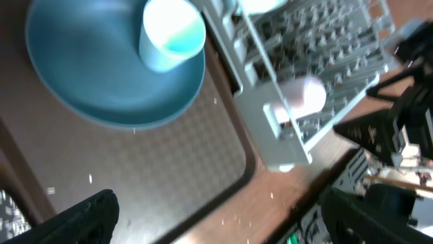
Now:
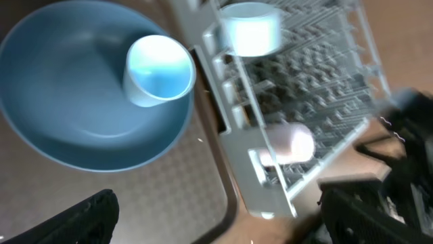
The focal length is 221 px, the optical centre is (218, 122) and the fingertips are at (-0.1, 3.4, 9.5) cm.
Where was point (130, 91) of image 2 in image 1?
[146, 55]
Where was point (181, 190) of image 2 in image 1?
[202, 148]
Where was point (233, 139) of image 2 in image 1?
[246, 97]
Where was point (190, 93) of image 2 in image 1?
[203, 53]
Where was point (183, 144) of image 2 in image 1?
[199, 105]
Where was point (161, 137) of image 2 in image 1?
[179, 97]
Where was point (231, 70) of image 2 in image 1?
[240, 30]
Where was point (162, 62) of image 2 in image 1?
[175, 25]
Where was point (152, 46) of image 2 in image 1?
[164, 7]
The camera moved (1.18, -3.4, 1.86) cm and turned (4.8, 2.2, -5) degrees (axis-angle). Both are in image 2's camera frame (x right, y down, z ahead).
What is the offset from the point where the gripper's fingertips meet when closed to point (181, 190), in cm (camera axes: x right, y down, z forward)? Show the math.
Match in image 1: (202, 148)
Lens distortion: small
With the camera's turn undone = (202, 148) rotated by (-4.8, -2.2, 5) degrees = (190, 165)
Parallax in y = 165 - 190 = -25 px
Pixels from centre = 165 - 122 = 43 px
Depth = (focal length * move down - pixels from centre * move ahead) / parallax = (221 * (-3.4) - 43 * 1.86) / (-25) = (-751.4 - 79.98) / (-25) = -831.38 / (-25) = 33.3 cm
Right of the camera = (x - centre x) * depth / focal length = (181 - 218) * 33.3 / 221 = -5.6 cm
Down from the camera = (y - centre y) * depth / focal length = (190 - 122) * 33.3 / 221 = 10.2 cm
From the fingertips = (right, down, depth) - fingertips = (-5.6, 10.2, 33.3) - (-0.1, 3.4, 9.5) = (-5.5, 6.8, 23.8) cm
Would closing now pinch that exact spot? no
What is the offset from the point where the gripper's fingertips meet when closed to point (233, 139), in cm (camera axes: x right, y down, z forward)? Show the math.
Match in image 1: (246, 97)
Lens distortion: small
With the camera's turn undone = (246, 97) rotated by (-4.8, -2.2, 5) degrees = (239, 118)
Parallax in y = 118 - 139 = -21 px
Pixels from centre = 118 - 122 = -4 px
Depth = (focal length * move down - pixels from centre * move ahead) / parallax = (221 * (-3.4) - (-4) * 1.86) / (-21) = (-751.4 - (-7.44)) / (-21) = -743.96 / (-21) = 35.4 cm
Right of the camera = (x - centre x) * depth / focal length = (233 - 218) * 35.4 / 221 = 2.4 cm
Down from the camera = (y - centre y) * depth / focal length = (139 - 122) * 35.4 / 221 = 2.7 cm
From the fingertips = (right, down, depth) - fingertips = (2.4, 2.7, 35.4) - (-0.1, 3.4, 9.5) = (2.5, -0.7, 25.9) cm
Would closing now pinch that exact spot? no
